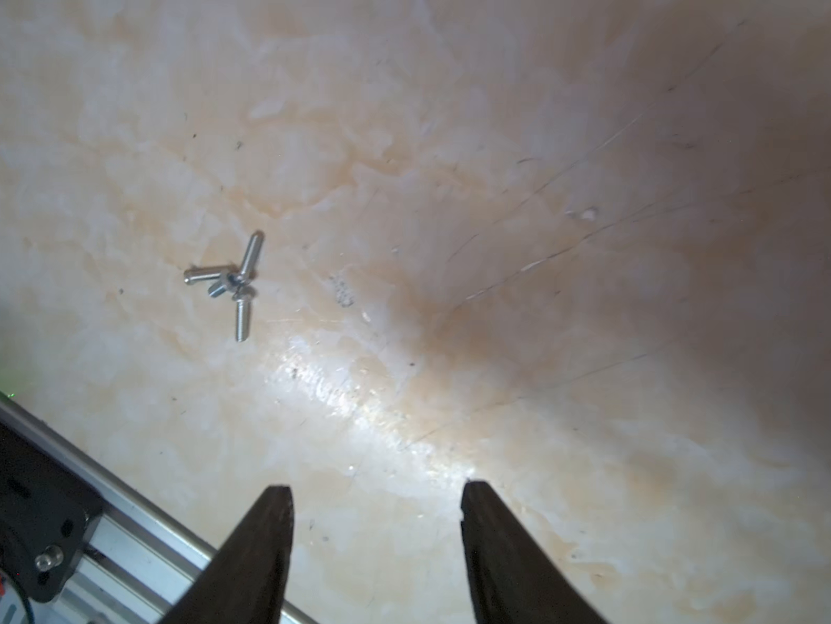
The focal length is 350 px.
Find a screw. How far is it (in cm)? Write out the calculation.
Pixel: (244, 295)
Edge pixels: (236, 340), (245, 286)
Span in pixels = √((245 - 236)² + (340 - 286)²) = 55 px
True span ≈ 2.8 cm
Depth = focal length · true span / span in pixels = 350 · 2.8 / 55 = 17.8 cm
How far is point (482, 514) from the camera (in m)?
0.09
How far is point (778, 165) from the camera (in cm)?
15.3
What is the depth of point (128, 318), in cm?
19.7
